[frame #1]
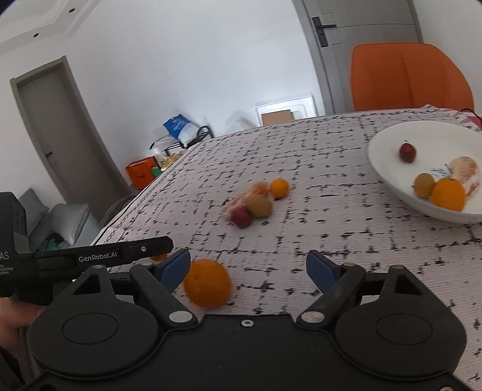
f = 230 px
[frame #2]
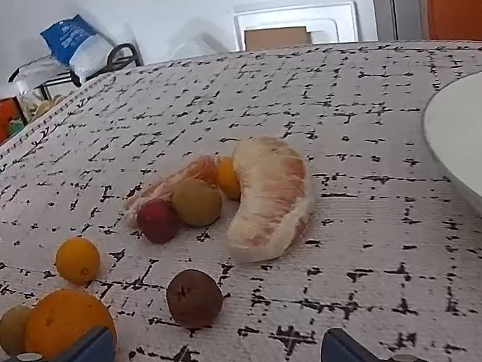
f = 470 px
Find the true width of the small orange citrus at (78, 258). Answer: approx. 2.7cm
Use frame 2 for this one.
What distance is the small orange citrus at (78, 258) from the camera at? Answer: approx. 24.3cm
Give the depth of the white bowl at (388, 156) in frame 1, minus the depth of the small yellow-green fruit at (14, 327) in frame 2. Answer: 3.6cm
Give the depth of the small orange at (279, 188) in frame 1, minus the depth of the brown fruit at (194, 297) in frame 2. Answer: 6.8cm
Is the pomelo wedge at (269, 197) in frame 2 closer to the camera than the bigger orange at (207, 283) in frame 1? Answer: no
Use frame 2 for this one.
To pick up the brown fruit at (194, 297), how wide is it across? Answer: approx. 2.5cm
